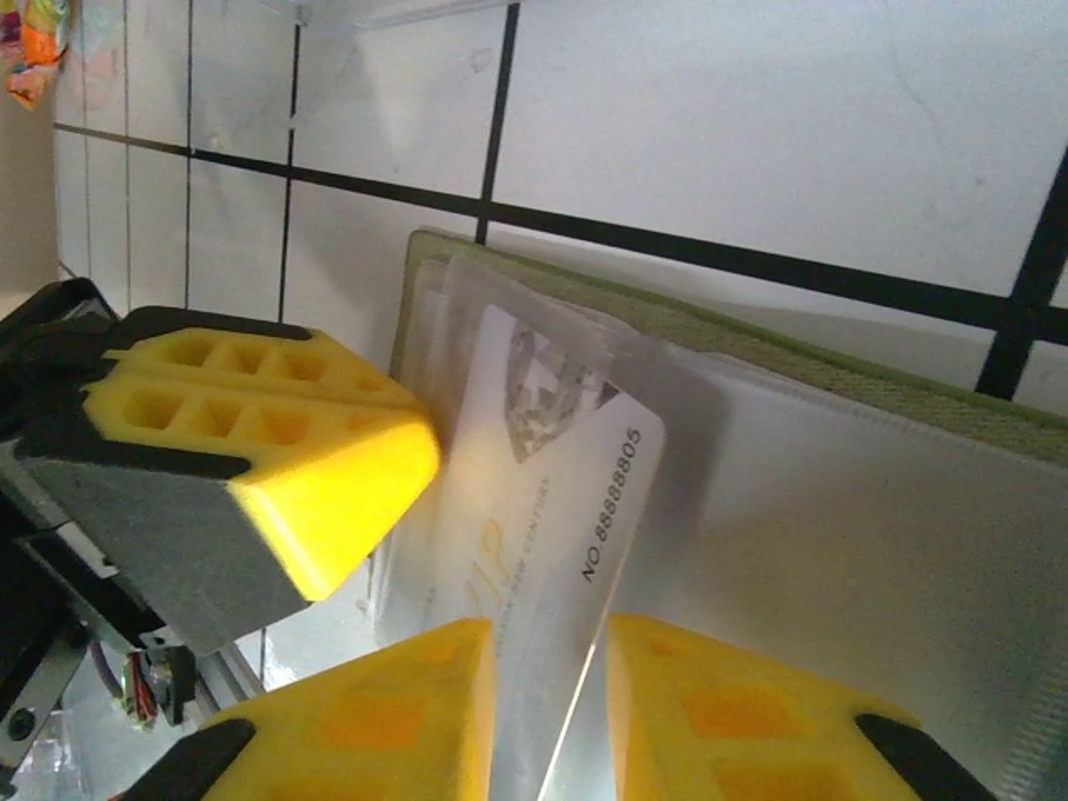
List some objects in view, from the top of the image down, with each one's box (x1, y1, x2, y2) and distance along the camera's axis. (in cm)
1. clear plastic bag: [370, 260, 711, 801]; 11.1 cm
2. white VIP card: [426, 305, 664, 801]; 11.3 cm

